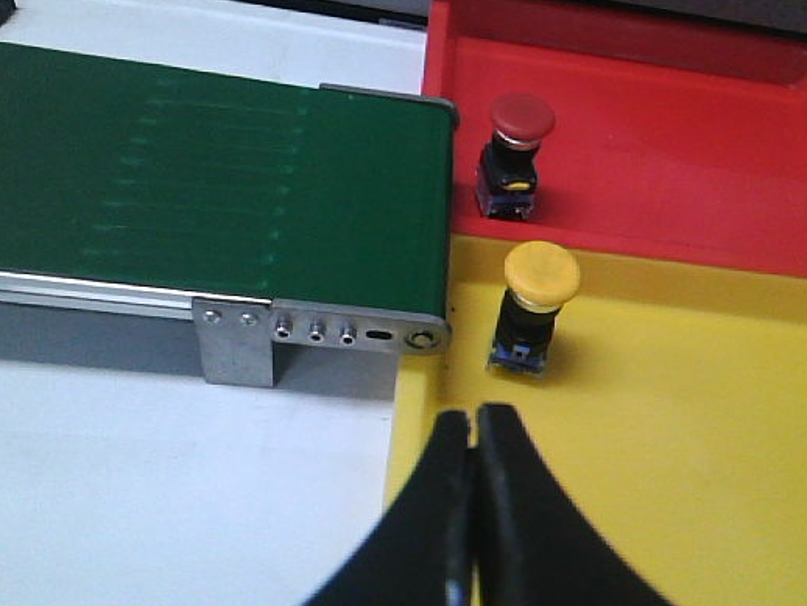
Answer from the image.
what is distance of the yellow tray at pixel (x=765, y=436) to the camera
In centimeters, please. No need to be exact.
41 centimetres

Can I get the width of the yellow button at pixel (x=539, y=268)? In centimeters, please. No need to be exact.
4 centimetres

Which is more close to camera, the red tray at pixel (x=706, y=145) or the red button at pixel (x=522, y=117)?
The red button

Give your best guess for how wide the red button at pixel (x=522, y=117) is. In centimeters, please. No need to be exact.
4 centimetres

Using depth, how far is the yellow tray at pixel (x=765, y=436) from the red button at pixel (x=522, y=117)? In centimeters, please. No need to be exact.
22 centimetres

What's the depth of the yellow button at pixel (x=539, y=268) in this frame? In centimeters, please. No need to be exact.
36 centimetres

